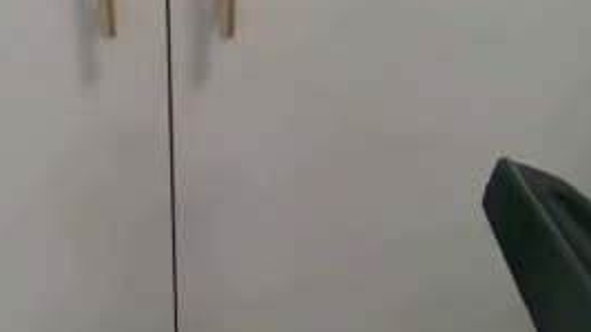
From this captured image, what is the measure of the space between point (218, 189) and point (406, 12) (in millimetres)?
186

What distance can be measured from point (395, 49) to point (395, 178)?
0.105m

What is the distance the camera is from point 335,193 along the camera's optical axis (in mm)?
579

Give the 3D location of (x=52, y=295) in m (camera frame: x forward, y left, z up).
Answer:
(0.598, 0.210, -0.112)

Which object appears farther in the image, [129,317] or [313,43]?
[129,317]

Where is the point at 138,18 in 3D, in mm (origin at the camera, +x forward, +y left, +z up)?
(487, 106, 99)

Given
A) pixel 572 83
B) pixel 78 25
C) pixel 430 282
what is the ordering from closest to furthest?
pixel 78 25 → pixel 572 83 → pixel 430 282

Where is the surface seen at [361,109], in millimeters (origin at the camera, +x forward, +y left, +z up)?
(544, -46, 40)

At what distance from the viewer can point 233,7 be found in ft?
1.531

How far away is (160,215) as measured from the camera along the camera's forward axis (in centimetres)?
56.9

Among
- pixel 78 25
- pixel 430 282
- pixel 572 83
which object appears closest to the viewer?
pixel 78 25

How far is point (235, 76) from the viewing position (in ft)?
1.696

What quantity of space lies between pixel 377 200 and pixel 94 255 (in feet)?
0.764

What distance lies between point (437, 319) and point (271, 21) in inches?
12.46

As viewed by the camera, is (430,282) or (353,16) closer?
(353,16)

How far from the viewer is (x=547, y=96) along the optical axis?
1.831 feet

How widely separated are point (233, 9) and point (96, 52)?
0.103 m

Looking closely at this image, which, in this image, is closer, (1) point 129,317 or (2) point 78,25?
(2) point 78,25

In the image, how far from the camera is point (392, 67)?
0.530 metres

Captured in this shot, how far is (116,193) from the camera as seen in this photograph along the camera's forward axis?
0.554m

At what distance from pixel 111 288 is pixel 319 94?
9.53 inches

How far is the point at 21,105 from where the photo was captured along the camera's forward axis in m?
0.505

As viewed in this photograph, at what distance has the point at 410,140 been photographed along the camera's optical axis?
562mm
